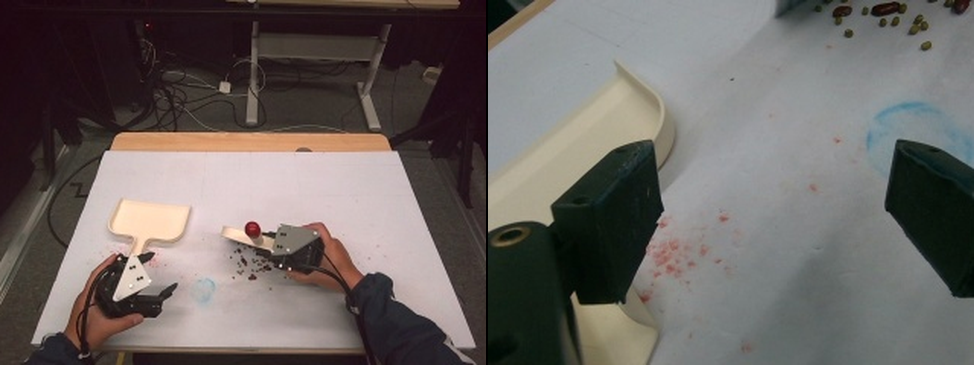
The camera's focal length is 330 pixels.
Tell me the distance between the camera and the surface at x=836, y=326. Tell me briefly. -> Close to 4.8 in.
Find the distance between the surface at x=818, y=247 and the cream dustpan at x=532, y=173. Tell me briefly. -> About 7.5 in apart.
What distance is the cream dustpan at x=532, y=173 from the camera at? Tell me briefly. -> Roughly 8.8 in.
